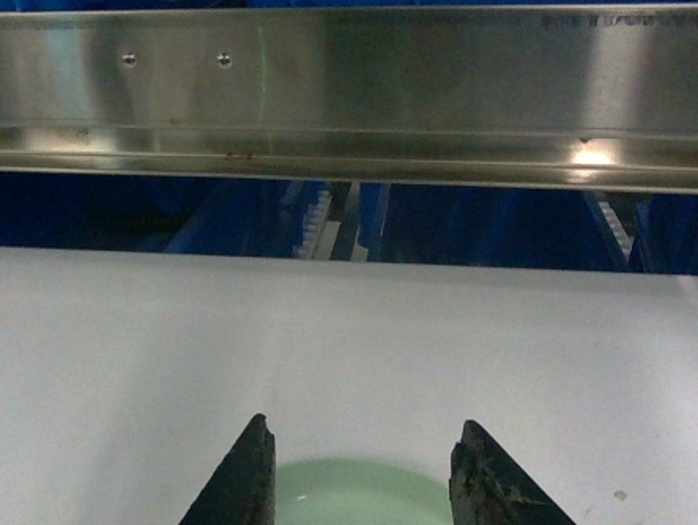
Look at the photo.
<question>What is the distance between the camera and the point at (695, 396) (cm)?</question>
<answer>It's roughly 37.7 centimeters from the lens.</answer>
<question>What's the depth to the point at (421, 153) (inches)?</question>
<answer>It's about 15.5 inches away.</answer>
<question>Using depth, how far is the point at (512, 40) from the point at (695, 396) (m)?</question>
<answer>About 0.228 meters apart.</answer>
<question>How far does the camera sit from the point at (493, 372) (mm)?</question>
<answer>389 millimeters or so.</answer>
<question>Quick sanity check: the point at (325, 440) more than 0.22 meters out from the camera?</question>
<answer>yes</answer>
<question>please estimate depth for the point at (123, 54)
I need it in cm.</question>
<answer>I'd say 36.5 centimeters.</answer>
